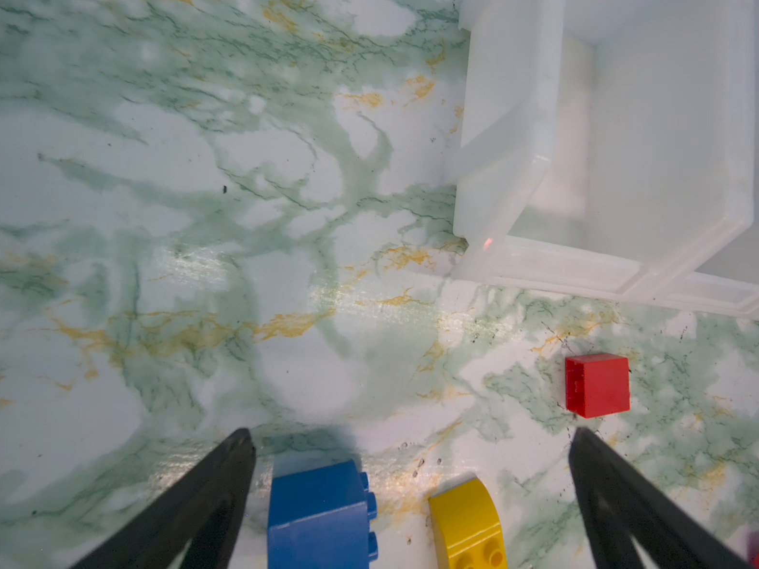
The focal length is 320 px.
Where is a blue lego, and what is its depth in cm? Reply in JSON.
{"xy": [324, 503], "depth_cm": 13.5}
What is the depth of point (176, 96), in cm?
14.7
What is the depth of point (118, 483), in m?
0.13
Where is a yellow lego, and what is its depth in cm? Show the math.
Location: (465, 519)
Opposite edges: (433, 532), (499, 522)
Size in pixels = √((499 − 433)² + (532 − 522)²) = 67 px
True size ≈ 3.5 cm
Depth = focal length × true size / size in pixels = 320 × 3.5 / 67 = 16.7 cm
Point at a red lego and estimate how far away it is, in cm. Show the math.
Location: (597, 373)
Opposite edges: (566, 387), (628, 384)
Size in pixels = √((628 − 566)² + (387 − 384)²) = 62 px
True size ≈ 4.0 cm
Depth = focal length × true size / size in pixels = 320 × 4.0 / 62 = 20.6 cm
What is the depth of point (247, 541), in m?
0.15
